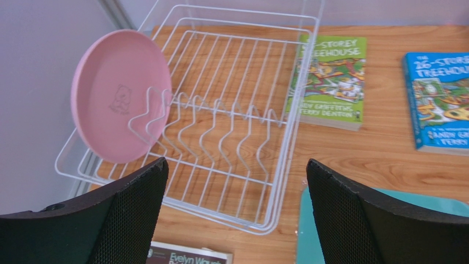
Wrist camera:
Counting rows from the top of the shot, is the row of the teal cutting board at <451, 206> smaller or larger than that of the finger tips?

larger

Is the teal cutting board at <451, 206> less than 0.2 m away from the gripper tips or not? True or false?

false

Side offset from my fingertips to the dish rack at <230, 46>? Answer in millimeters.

left by 20 mm

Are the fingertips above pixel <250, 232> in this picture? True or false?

true

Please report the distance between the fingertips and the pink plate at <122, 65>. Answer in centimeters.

approx. 29.0 cm

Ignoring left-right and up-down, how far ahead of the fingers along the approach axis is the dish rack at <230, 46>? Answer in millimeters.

approx. 417 mm

